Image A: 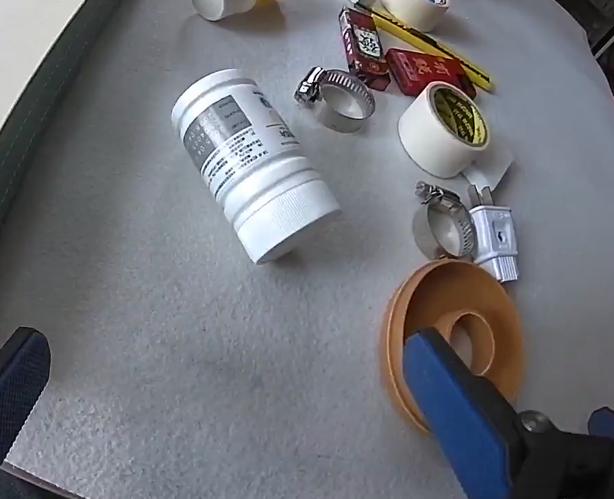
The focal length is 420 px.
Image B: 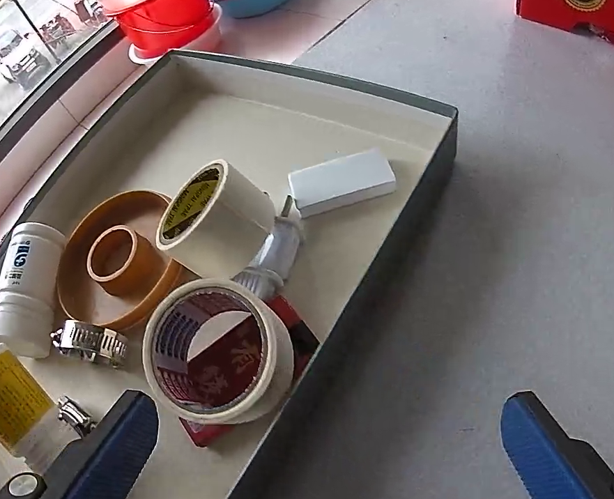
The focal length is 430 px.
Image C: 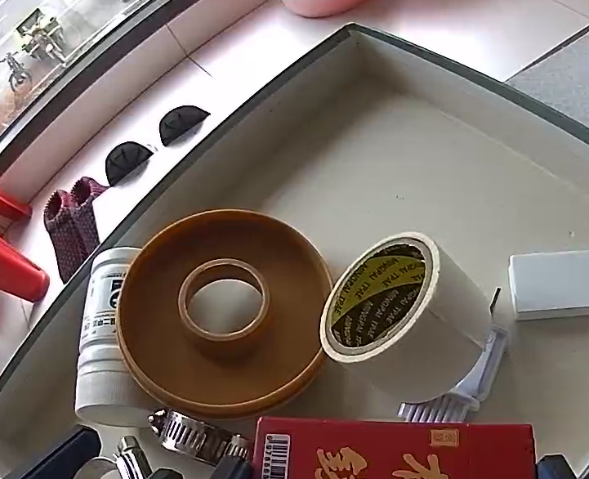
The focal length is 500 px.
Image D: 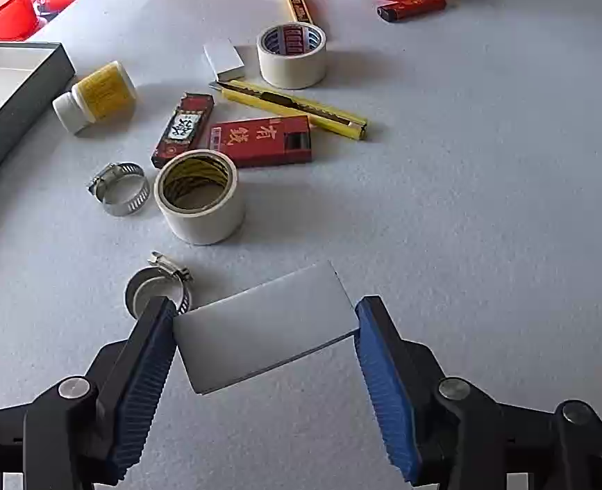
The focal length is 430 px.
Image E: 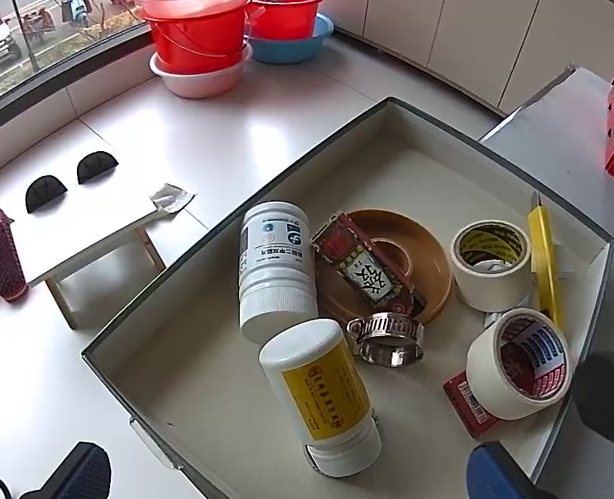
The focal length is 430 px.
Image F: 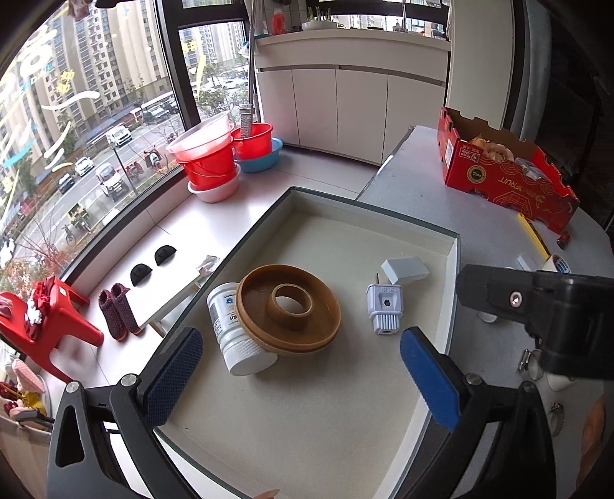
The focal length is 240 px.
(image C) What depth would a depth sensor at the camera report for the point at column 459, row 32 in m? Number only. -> 1.054
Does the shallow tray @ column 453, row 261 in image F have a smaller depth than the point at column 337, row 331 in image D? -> No.
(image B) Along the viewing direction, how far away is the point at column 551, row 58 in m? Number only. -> 0.241
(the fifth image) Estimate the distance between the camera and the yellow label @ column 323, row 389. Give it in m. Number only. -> 0.152
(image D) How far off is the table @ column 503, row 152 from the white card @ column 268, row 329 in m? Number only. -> 0.231
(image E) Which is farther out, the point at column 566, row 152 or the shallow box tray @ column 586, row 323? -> point at column 566, row 152
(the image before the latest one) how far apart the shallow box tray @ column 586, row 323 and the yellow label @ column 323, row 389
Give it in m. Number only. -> 0.181
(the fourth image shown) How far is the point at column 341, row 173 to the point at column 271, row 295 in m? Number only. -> 0.159
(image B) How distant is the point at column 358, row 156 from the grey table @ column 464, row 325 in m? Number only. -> 0.097
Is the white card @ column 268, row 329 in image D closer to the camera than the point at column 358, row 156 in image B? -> Yes.
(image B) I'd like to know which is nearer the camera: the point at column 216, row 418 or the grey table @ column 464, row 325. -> point at column 216, row 418
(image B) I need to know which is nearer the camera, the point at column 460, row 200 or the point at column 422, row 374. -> point at column 422, row 374
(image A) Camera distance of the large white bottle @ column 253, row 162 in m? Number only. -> 0.141
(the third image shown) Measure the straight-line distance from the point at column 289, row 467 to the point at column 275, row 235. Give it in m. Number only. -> 0.106
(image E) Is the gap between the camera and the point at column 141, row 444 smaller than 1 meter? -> Yes.
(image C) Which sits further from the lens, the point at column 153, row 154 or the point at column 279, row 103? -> point at column 153, row 154
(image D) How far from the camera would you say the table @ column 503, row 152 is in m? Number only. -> 0.270
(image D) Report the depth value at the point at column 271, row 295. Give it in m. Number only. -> 0.122
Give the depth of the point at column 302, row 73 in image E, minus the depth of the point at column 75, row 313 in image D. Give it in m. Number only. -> 1.187
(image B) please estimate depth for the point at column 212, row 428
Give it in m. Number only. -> 0.162
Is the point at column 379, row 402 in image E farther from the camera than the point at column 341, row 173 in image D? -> No.
